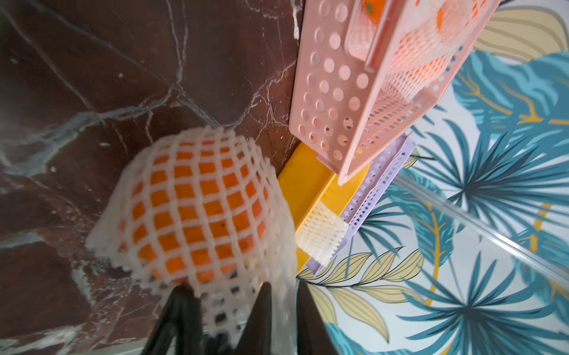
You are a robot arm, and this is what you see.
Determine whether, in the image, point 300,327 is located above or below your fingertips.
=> In the image, point 300,327 is below the fingertips.
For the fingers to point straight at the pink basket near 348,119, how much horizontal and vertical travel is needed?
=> Adjust 2.0 inches right and 2.2 inches up.
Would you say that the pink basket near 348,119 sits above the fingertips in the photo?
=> Yes.
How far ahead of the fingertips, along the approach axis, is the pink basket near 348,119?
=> Approximately 3.7 inches.
